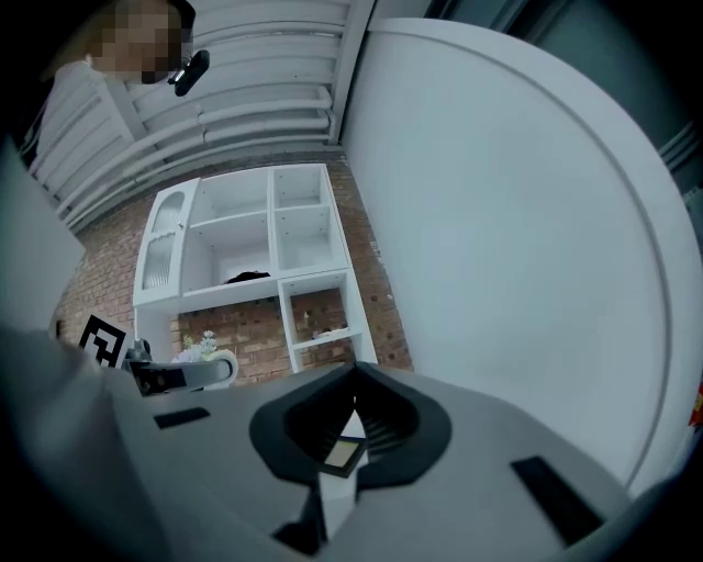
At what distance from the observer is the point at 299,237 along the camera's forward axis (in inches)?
34.88

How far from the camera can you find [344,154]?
51.69 inches

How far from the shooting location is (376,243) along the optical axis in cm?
106.8

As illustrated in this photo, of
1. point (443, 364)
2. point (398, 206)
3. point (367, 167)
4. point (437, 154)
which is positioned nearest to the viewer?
point (437, 154)

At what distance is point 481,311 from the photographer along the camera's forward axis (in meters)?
0.44

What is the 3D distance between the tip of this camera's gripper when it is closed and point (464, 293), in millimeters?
549

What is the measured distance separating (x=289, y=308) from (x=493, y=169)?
0.84m

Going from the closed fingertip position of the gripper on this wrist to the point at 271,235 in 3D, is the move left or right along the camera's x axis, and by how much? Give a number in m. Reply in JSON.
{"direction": "left", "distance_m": 0.327}

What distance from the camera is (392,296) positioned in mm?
973

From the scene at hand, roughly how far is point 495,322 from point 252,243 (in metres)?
1.10

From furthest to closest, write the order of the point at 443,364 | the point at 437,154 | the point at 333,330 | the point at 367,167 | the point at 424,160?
the point at 367,167, the point at 333,330, the point at 443,364, the point at 424,160, the point at 437,154

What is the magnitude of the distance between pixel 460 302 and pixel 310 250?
749 mm

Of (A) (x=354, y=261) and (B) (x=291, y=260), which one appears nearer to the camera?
(B) (x=291, y=260)

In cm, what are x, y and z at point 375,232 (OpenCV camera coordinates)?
(14.0, -31.6, 106.3)

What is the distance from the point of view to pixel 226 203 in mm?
819

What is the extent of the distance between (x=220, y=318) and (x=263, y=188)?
765 mm

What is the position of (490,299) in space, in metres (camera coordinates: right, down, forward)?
(0.403, 0.056, 0.407)

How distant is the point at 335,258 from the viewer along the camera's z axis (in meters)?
0.81

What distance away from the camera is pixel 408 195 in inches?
26.94

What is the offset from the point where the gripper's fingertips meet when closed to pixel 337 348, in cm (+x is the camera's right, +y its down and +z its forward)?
(-7.6, 30.2, 71.3)

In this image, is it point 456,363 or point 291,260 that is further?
point 291,260

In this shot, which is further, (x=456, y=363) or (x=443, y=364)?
(x=443, y=364)

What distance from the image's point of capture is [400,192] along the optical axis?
28.73 inches

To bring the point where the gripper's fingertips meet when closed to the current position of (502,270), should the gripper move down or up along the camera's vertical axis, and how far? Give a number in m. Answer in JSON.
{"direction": "up", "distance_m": 0.079}

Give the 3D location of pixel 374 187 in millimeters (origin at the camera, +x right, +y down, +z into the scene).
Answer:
(127, -586, 961)

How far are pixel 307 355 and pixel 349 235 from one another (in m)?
0.75

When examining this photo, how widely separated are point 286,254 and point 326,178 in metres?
0.46
